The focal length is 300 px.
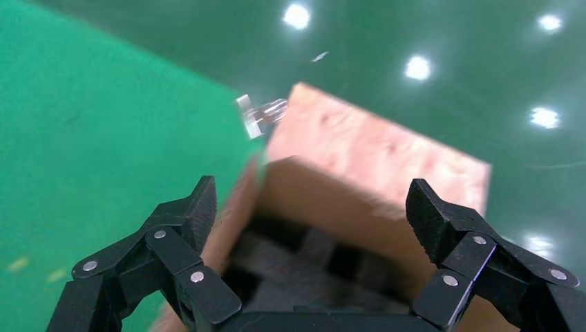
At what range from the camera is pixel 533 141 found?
519mm

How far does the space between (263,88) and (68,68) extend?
0.294 m

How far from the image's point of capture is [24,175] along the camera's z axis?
0.405 metres

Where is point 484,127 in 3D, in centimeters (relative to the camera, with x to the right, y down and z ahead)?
(32.7, -7.2, 51.5)

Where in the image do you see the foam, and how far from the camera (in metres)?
[311, 259], 0.422 metres

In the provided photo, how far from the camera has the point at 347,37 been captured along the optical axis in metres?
0.528

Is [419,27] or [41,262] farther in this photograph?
[419,27]

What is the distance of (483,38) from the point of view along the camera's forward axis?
0.562m

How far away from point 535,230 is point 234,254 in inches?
18.61

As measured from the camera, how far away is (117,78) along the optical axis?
45.7 centimetres

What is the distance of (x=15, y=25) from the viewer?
1.498ft

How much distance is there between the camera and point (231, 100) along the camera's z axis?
470 mm

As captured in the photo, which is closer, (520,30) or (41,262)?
(41,262)

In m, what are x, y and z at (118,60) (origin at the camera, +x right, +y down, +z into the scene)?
(-0.274, -0.169, 0.465)

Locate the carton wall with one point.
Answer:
(331, 200)

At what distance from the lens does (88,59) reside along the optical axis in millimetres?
458

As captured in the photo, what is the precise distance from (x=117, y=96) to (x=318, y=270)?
39.1 centimetres

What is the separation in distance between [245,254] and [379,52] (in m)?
0.403
